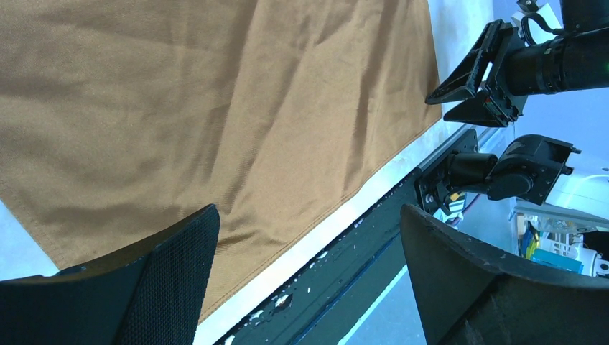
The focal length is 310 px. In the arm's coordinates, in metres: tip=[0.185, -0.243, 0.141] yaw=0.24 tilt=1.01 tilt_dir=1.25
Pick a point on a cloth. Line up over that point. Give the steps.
Cloth: at (215, 108)
Going straight down, the gripper lands at: (204, 187)
Offset right in the picture ≈ 0.008 m
Offset up in the picture ≈ 0.063 m
Picture right, in the arm's axes = (cos(yaw), sin(yaw)) = (cos(0.24), sin(0.24)) = (0.971, 0.238)
Picture up, in the arm's axes = (-sin(yaw), cos(yaw)) = (-0.238, 0.971)
Move = offset right × picture right + offset up × picture up = 0.008 × (0.971, 0.238) + 0.063 × (-0.238, 0.971) = (-0.007, 0.063) m
New position = tip + move = (0.185, -0.243) + (-0.007, 0.063) = (0.178, -0.180) m
Distance to move = √((-0.007)² + 0.063²) = 0.063 m
Lined up before the move (within 0.02 m)? 0.063 ≥ 0.02, so no
